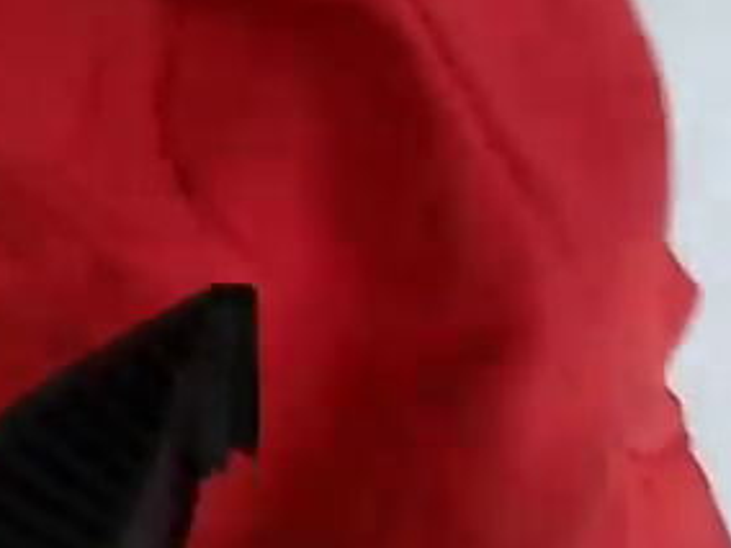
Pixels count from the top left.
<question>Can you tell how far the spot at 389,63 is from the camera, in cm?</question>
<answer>14.8 cm</answer>
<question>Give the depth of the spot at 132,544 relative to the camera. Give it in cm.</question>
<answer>9.8 cm</answer>
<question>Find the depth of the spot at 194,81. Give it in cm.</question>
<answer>15.5 cm</answer>
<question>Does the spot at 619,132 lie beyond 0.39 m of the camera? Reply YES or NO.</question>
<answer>NO</answer>
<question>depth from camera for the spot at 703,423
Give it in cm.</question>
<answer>19.4 cm</answer>
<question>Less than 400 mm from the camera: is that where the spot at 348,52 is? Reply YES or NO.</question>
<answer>YES</answer>
